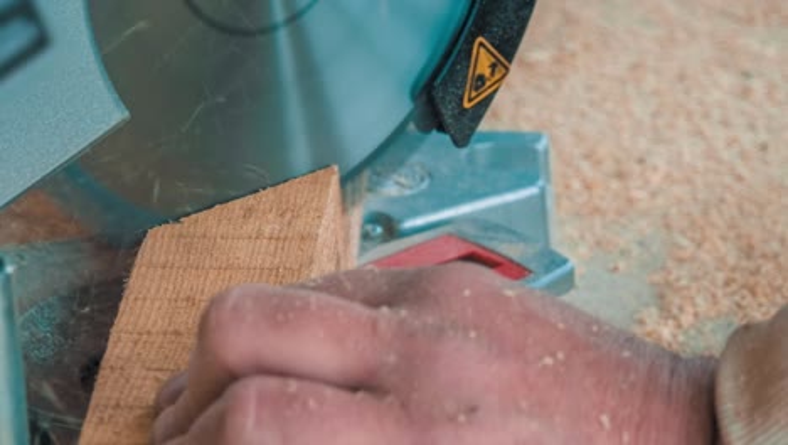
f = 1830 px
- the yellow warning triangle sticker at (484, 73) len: 2.4 cm
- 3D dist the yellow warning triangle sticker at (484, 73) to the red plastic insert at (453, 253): 9.4 cm
